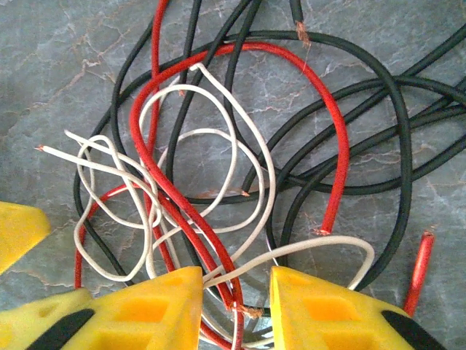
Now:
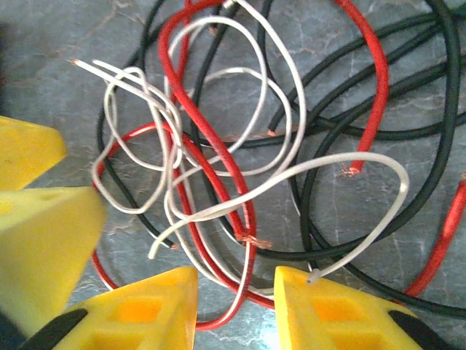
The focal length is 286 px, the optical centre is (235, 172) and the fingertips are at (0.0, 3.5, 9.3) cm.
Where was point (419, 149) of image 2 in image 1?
[383, 201]
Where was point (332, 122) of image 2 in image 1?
[302, 180]
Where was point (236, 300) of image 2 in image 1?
out of view
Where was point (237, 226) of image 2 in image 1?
[225, 296]
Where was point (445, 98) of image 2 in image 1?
[401, 157]
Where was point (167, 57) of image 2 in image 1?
[138, 130]
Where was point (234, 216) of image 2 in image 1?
[221, 286]
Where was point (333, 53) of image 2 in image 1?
[297, 113]
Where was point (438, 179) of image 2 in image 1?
[404, 231]
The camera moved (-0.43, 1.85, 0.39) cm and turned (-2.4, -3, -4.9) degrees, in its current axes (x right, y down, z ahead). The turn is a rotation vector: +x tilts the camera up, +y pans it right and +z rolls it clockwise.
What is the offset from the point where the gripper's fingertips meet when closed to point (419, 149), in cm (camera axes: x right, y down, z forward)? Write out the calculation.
Same point in image 1: (383, 201)
Lens distortion: small
Without the rotation = (383, 201) rotated by (2.4, 3, 4.9) degrees = (399, 203)
Disparity in y = 203 − 149 = 54 px
Pixels from centre = 203 − 172 = 31 px
Depth = (focal length × move down − pixels from centre × move ahead) ÷ disparity = (286 × 1.85 − 31 × 0.39) ÷ 54 = (529.1 − 12.09) ÷ 54 = 517.01 ÷ 54 = 9.6 cm
Right of the camera = (x − centre x) × depth ÷ focal length = (419 − 235) × 9.6 ÷ 286 = 6.2 cm
Down from the camera = (y − centre y) × depth ÷ focal length = (149 − 172) × 9.6 ÷ 286 = -0.8 cm
Offset = (right, down, depth) − fingertips = (6.2, -0.8, 9.6) − (0.0, 3.5, 9.3) = (6.2, -4.3, 0.3) cm
Is that point where the fingertips would close? no
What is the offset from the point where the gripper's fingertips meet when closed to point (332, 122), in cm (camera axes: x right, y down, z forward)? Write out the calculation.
Same point in image 1: (302, 180)
Lens distortion: small
Without the rotation = (302, 180) rotated by (2.4, 3, 4.9) degrees = (318, 174)
Disparity in y = 174 − 122 = 52 px
Pixels from centre = 174 − 172 = 2 px
Depth = (focal length × move down − pixels from centre × move ahead) ÷ disparity = (286 × 1.85 − 2 × 0.39) ÷ 52 = (529.1 − 0.78) ÷ 52 = 528.32 ÷ 52 = 10.2 cm
Right of the camera = (x − centre x) × depth ÷ focal length = (332 − 235) × 10.2 ÷ 286 = 3.5 cm
Down from the camera = (y − centre y) × depth ÷ focal length = (122 − 172) × 10.2 ÷ 286 = -1.8 cm
Offset = (right, down, depth) − fingertips = (3.5, -1.8, 10.2) − (0.0, 3.5, 9.3) = (3.5, -5.3, 0.9) cm
Is that point where the fingertips would close? no
